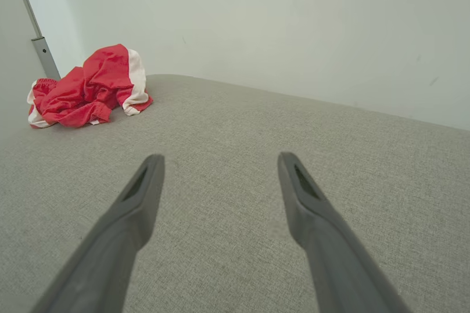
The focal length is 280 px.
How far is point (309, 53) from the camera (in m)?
0.593
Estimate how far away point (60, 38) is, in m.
1.053
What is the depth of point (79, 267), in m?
0.066
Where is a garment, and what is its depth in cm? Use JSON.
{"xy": [88, 87], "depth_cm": 43.2}
